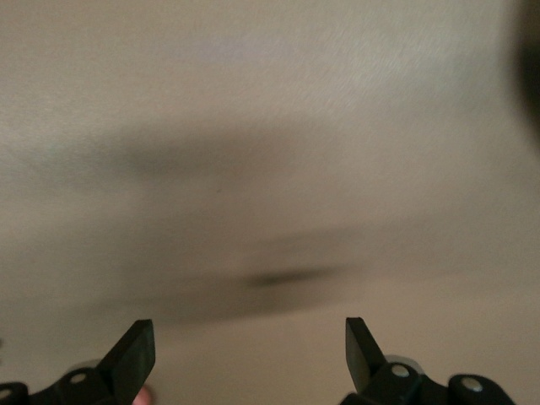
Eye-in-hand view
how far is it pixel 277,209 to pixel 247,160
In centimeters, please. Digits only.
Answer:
3.4
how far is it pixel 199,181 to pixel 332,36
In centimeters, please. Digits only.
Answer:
10.8
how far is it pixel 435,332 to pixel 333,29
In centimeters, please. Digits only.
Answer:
20.2
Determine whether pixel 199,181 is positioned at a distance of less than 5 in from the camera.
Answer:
No.
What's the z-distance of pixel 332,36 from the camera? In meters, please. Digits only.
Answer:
0.171
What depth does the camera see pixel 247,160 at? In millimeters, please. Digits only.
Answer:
188
